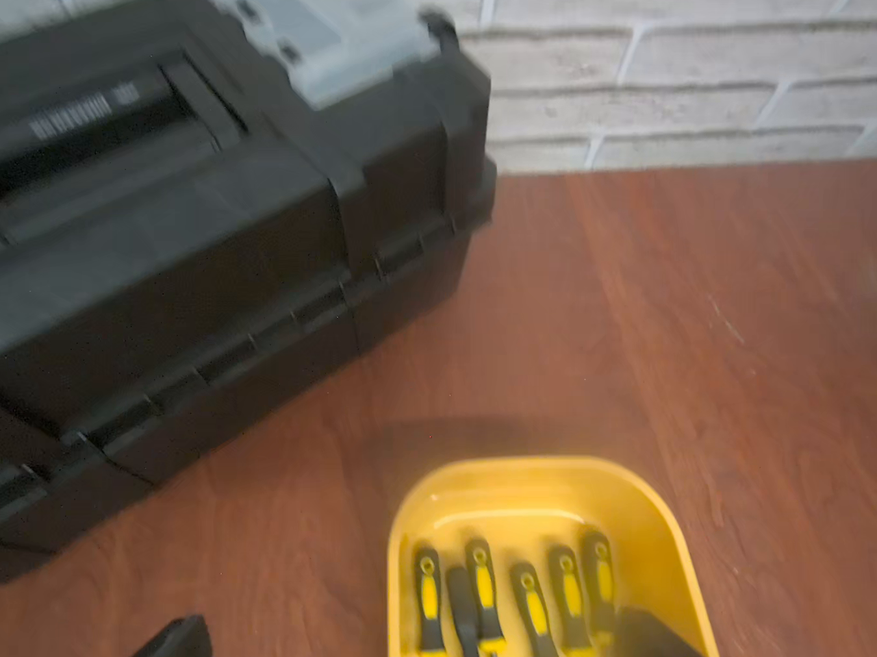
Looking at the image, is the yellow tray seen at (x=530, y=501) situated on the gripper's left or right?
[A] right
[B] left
[A]
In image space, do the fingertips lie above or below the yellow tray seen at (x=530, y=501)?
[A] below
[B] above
[A]
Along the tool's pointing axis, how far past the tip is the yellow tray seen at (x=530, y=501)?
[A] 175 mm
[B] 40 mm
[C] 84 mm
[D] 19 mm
[A]
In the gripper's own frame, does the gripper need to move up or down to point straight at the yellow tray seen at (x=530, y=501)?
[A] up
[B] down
[B]
